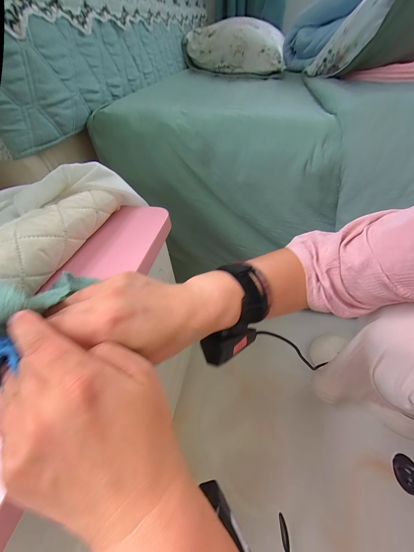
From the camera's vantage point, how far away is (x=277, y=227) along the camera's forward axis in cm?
48.9

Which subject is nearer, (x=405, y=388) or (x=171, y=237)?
(x=405, y=388)

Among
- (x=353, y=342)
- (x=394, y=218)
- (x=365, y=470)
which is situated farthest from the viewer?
(x=365, y=470)

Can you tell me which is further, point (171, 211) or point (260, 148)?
point (171, 211)

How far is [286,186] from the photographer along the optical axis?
42.8 centimetres

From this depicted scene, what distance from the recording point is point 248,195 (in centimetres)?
45.4

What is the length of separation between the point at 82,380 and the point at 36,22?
0.514m

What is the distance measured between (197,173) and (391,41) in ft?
1.929

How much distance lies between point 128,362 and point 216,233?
16.89 inches

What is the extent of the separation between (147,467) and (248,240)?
1.544ft

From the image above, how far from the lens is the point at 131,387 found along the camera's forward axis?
12.7 cm

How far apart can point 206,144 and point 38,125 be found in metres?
0.280

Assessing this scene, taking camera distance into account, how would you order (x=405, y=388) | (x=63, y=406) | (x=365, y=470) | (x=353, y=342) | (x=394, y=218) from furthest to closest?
(x=365, y=470) > (x=353, y=342) > (x=405, y=388) > (x=394, y=218) > (x=63, y=406)

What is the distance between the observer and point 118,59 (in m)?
0.497

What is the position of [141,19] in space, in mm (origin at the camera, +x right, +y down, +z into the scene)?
(-171, -675, 573)

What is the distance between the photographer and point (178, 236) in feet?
1.863

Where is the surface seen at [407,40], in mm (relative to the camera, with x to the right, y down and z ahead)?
(485, -569, 525)

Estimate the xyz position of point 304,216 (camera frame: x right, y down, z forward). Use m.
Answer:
(0.207, -0.125, 0.461)

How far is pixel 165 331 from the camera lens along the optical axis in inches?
6.58

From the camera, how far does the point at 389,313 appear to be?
26.0cm

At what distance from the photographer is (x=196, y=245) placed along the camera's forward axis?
579 millimetres

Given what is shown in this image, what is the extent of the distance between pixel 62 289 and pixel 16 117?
33.5 cm

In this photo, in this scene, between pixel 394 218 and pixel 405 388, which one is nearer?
pixel 394 218
